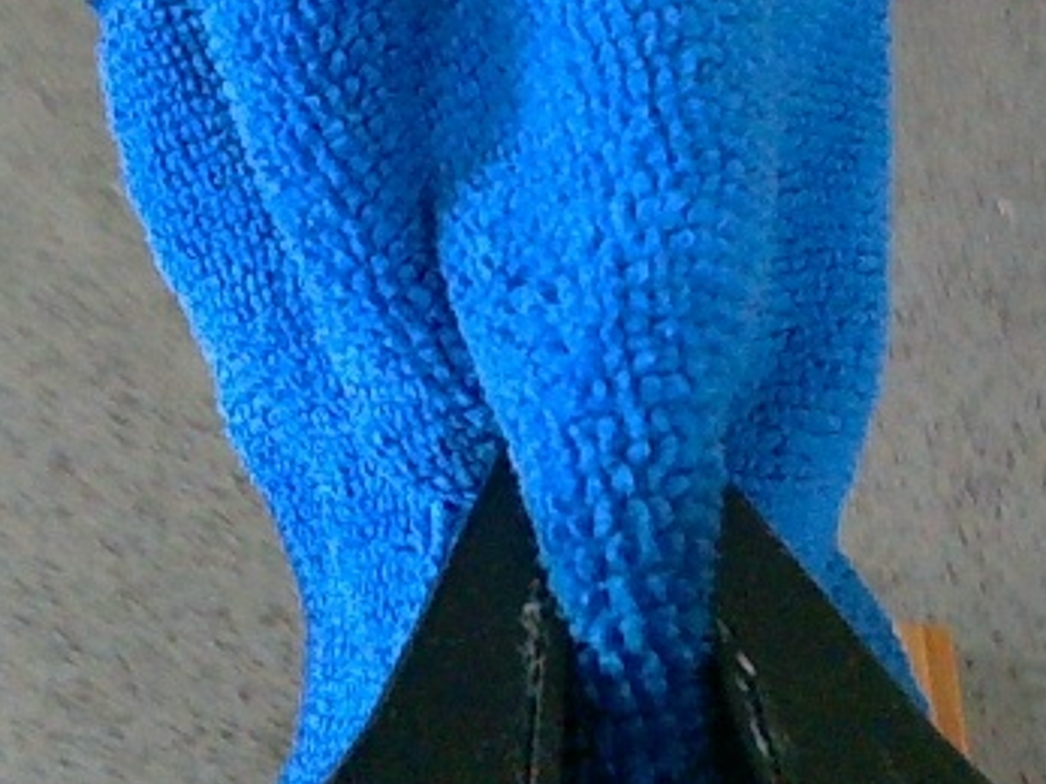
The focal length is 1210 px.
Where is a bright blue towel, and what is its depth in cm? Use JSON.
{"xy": [495, 16], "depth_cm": 9.2}
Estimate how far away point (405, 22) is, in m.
0.09
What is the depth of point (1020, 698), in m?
0.29
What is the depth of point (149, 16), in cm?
11.0
